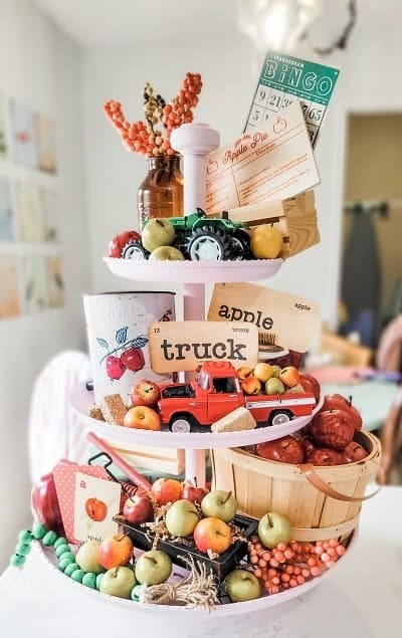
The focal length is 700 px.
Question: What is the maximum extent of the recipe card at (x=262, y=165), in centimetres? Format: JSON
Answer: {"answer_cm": 13.9}

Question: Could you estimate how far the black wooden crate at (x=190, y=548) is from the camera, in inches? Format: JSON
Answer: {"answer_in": 30.0}

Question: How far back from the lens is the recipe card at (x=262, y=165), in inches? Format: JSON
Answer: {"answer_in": 32.3}

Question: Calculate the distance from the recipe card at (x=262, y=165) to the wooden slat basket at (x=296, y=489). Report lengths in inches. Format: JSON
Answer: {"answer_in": 14.8}

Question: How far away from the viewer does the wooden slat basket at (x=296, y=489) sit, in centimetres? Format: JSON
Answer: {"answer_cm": 78.7}

